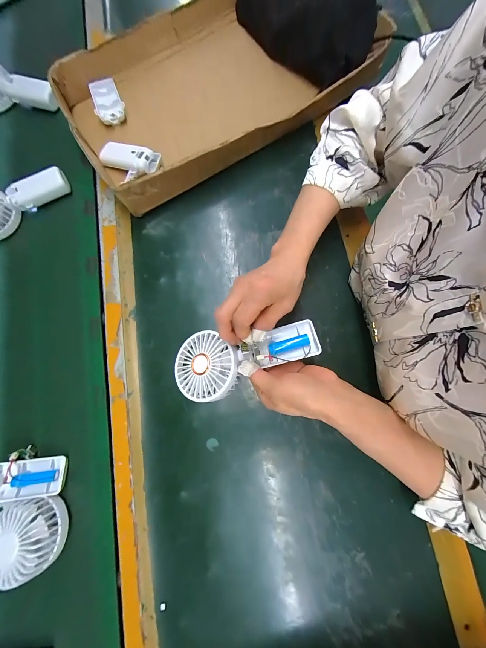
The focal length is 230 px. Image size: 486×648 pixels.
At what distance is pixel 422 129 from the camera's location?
215 millimetres

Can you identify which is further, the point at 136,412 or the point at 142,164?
the point at 142,164

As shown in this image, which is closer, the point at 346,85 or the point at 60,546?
the point at 60,546

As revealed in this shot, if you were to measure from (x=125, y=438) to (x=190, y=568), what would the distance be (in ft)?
0.59

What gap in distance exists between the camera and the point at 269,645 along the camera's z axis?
276mm

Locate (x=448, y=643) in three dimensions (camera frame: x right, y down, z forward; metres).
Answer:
(0.235, 0.366, 0.262)

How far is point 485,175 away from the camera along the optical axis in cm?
16.3

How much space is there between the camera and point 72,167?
41.9 centimetres

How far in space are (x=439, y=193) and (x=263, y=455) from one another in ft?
1.13

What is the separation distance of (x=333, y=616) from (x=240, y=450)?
21.9 centimetres

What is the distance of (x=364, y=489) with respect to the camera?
29.3 cm

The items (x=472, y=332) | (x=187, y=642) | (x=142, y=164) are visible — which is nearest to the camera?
(x=472, y=332)

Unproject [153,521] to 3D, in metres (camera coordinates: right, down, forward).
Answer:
(-0.118, 0.259, 0.300)

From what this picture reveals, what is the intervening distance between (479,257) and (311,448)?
26.9 cm

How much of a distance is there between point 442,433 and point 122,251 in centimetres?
45.7

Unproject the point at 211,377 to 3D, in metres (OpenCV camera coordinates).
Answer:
(-0.037, 0.064, 0.272)

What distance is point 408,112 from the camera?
212mm

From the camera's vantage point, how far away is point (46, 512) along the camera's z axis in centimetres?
29.1

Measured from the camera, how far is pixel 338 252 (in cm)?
35.2

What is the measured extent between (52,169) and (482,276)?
59.8 centimetres

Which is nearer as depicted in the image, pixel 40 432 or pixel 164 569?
pixel 164 569

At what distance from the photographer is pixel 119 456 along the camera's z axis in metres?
0.32

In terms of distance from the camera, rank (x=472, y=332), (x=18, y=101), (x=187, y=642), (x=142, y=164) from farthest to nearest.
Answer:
(x=18, y=101), (x=142, y=164), (x=187, y=642), (x=472, y=332)
